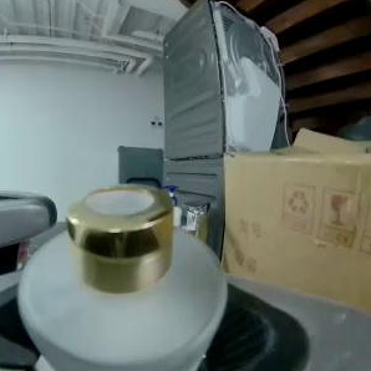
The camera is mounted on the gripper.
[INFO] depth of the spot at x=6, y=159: 1.54 meters
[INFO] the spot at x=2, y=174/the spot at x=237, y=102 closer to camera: the spot at x=237, y=102
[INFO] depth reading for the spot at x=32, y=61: 1.57 meters
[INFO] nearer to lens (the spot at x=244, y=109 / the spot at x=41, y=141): the spot at x=244, y=109
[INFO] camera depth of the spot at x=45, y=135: 1.81 meters
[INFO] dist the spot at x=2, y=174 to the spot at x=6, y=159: 0.19 meters
